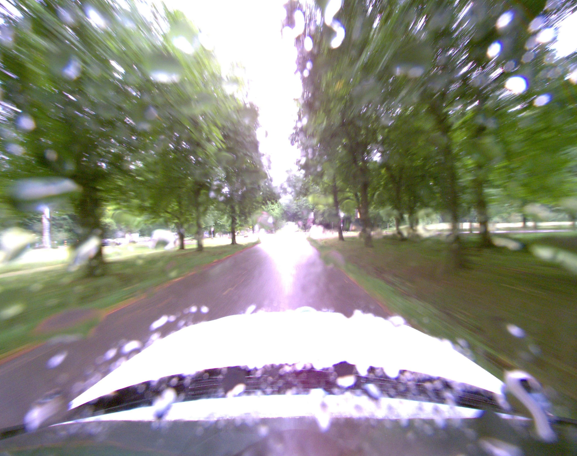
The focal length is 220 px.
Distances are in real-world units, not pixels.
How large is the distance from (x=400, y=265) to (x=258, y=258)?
6583 mm

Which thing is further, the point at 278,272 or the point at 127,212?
the point at 127,212

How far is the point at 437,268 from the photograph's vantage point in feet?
26.0

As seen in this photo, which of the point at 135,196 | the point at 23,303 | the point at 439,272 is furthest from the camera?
the point at 135,196

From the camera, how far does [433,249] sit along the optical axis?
13.5 m

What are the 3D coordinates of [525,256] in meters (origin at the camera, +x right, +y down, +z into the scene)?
(9.62, 1.15, 8.95)

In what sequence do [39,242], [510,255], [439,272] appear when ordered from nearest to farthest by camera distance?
[439,272] < [510,255] < [39,242]

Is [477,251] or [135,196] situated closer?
[477,251]

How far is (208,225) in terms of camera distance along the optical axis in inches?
2266

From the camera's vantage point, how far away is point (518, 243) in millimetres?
10962

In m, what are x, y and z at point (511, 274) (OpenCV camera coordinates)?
(6.57, 1.34, 6.52)

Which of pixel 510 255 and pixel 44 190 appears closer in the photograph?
pixel 510 255

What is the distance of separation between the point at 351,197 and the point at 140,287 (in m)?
35.9

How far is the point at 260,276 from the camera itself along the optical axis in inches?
274

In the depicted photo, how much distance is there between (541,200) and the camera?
40.4 feet

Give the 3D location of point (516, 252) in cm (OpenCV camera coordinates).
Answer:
(1026, 109, 996)

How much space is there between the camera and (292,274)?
739 centimetres

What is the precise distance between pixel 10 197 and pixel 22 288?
980cm

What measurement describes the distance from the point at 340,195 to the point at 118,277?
30.8 m

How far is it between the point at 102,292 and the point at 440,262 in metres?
11.6

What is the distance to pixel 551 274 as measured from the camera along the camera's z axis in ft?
21.1

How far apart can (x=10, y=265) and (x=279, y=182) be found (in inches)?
815

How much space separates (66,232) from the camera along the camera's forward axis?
227 ft
